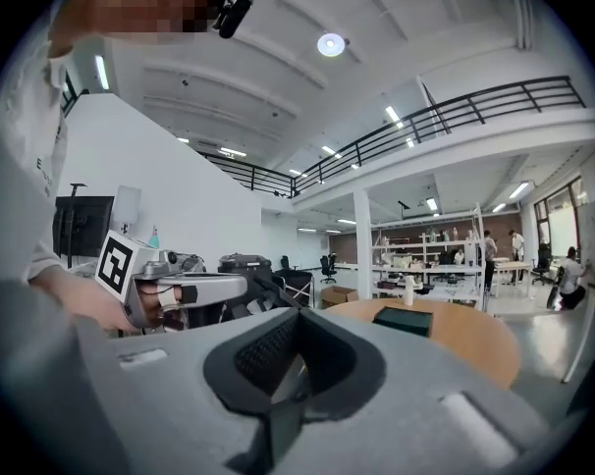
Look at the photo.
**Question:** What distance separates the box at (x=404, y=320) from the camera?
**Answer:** About 0.511 metres.

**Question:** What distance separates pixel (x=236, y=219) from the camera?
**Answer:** About 2.091 metres.

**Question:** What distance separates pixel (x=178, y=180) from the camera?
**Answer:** About 1.513 metres.

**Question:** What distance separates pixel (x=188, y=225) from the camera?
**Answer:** About 1.557 metres.

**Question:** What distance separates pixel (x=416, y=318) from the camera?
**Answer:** About 0.497 metres.

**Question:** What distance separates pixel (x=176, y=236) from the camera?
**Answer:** About 1.431 metres.

